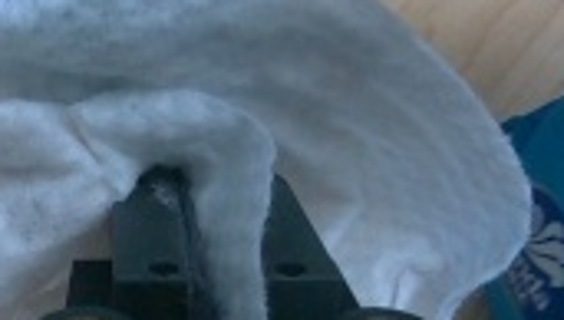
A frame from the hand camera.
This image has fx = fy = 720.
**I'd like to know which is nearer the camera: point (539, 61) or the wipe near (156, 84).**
wipe near (156, 84)

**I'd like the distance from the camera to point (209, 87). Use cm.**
8.2

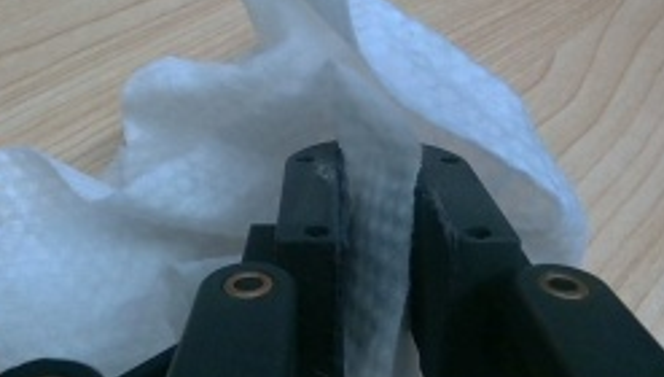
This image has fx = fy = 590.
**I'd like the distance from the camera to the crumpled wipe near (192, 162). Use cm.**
11.1

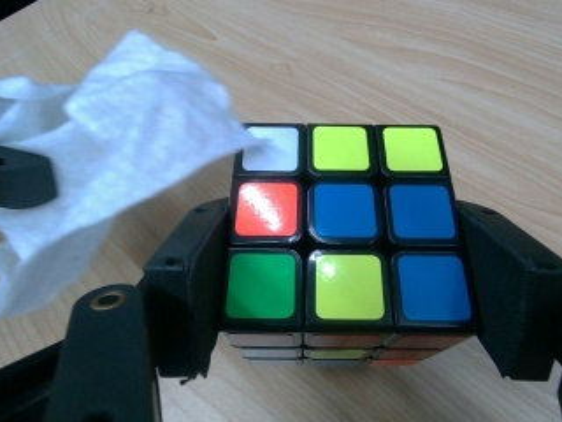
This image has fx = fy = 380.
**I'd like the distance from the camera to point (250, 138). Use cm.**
9.1

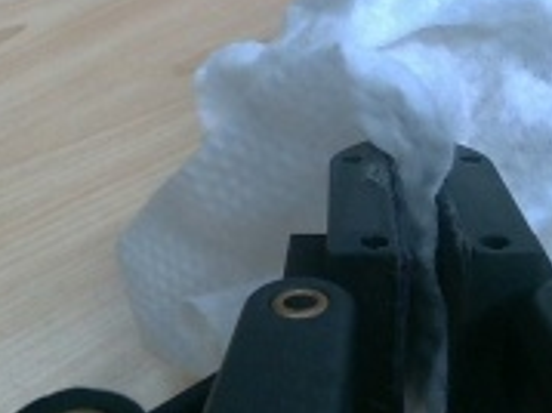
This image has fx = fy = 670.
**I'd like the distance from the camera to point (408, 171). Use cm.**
9.7

